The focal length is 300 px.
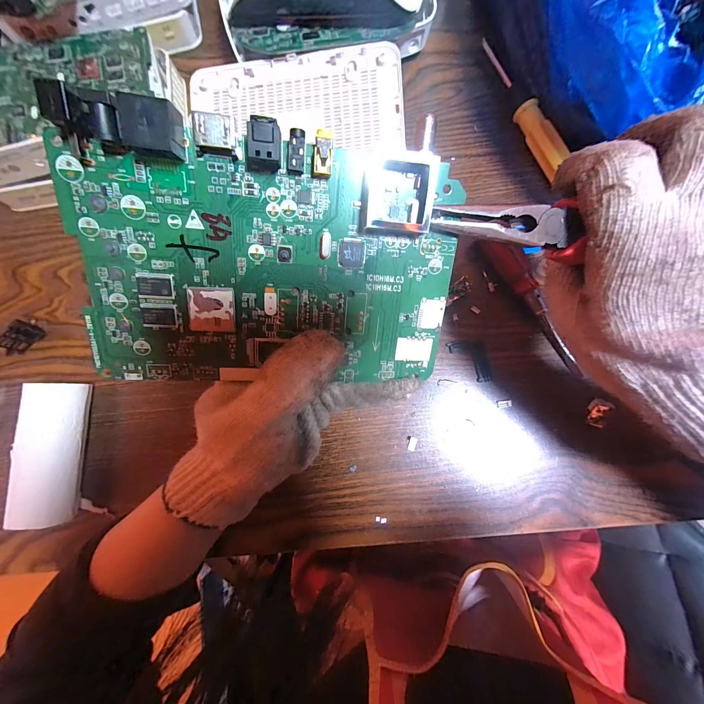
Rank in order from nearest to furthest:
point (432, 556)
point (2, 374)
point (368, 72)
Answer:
1. point (368, 72)
2. point (2, 374)
3. point (432, 556)

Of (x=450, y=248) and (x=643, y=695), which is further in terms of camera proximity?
(x=643, y=695)

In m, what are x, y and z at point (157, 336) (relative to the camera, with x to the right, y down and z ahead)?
(-0.089, -0.007, 0.137)

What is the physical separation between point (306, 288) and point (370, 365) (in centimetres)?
5.2

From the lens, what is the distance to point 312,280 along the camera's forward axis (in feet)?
0.456

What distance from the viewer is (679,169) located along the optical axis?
118mm

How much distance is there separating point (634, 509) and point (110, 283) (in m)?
0.366

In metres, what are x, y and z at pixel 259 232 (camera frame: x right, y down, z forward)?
(-0.040, -0.051, 0.128)

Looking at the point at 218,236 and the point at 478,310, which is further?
the point at 478,310

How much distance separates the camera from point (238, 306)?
137 millimetres

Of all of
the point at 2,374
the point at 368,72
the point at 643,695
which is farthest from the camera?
the point at 643,695

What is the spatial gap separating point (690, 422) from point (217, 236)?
0.220 meters

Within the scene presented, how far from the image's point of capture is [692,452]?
13.9cm

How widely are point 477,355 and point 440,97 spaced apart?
9.67 inches

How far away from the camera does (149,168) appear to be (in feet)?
0.375

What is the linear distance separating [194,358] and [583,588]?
1.545 ft

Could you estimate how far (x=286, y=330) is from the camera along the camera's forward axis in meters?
0.145

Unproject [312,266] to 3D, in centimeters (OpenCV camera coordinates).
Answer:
(-1.8, -3.9, 13.6)

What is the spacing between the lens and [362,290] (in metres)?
0.144

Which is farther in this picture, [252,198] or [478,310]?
[478,310]

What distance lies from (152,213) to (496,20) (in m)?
0.359

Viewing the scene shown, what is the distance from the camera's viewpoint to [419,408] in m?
0.247

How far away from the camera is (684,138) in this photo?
11.7cm
